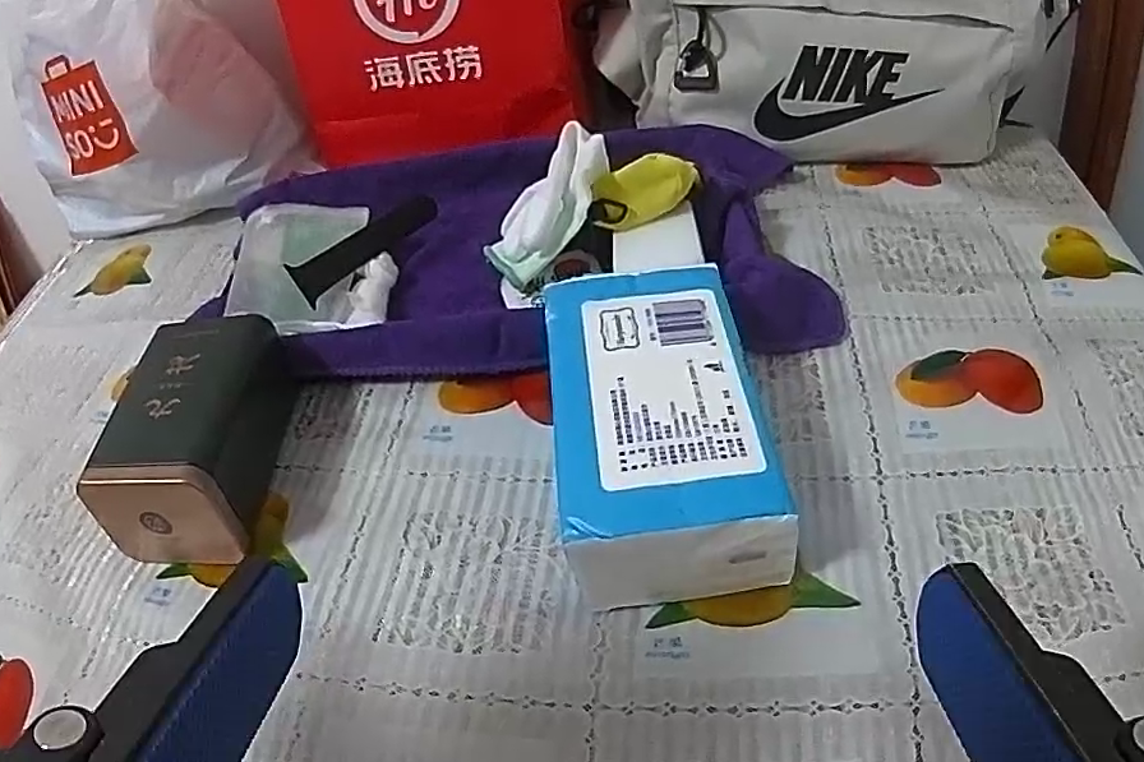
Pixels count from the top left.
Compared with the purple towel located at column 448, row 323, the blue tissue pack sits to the right in the photo.
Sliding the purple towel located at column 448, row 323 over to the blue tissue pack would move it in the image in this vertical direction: down.
